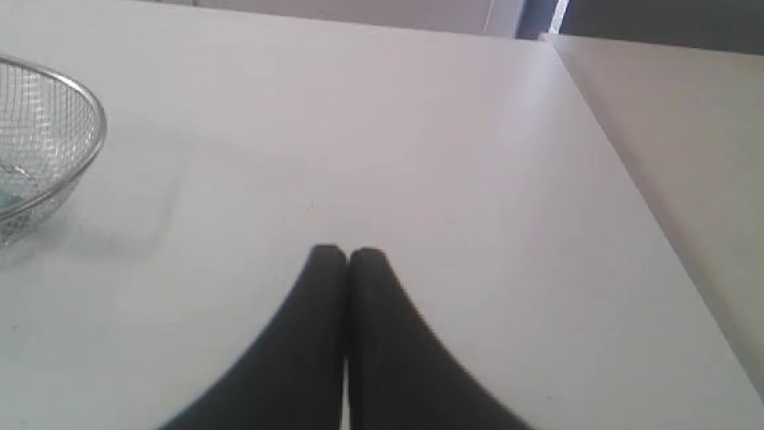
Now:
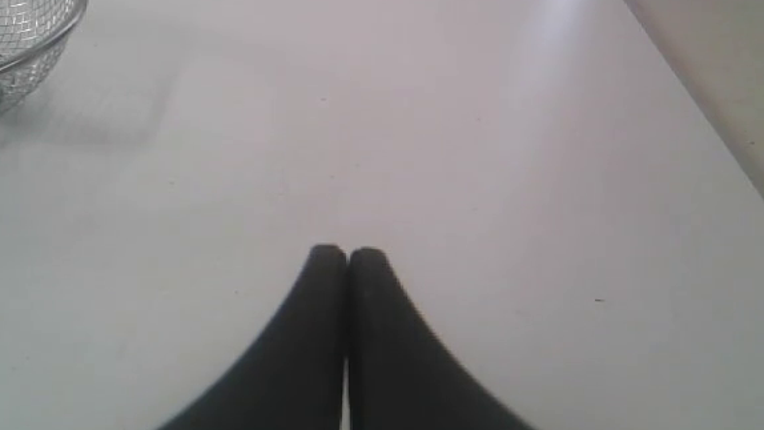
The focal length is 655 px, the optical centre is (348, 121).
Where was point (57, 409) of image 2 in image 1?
out of view
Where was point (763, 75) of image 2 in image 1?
[711, 172]
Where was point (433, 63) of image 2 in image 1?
[411, 167]
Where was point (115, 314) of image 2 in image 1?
[129, 421]
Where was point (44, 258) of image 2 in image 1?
[68, 368]
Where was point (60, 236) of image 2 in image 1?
[81, 346]
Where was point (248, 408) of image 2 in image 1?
on the gripper
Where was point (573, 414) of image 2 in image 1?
out of view
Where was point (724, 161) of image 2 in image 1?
[669, 262]
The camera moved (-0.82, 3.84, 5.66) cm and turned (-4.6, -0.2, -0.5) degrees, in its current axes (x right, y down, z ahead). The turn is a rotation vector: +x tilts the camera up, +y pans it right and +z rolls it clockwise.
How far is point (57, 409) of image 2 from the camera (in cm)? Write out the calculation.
In image 1: out of view, so can't triangulate
Depth by eye ≈ 25.2 cm
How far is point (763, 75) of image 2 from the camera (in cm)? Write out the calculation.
In image 1: (711, 172)
Lens distortion: small
Without the rotation = (711, 172) rotated by (4.6, 0.2, 0.5) degrees = (713, 123)
Disparity in x = 713 − 763 = -50 px
Pixels from centre = 713 − 348 = 365 px
Depth = (focal length × move right − pixels from centre × move ahead) ÷ disparity = (655 × (-0.82) − 365 × 5.66) ÷ (-50) = (-537.1 − 2065.9) ÷ (-50) = -2603 ÷ (-50) = 52.1 cm
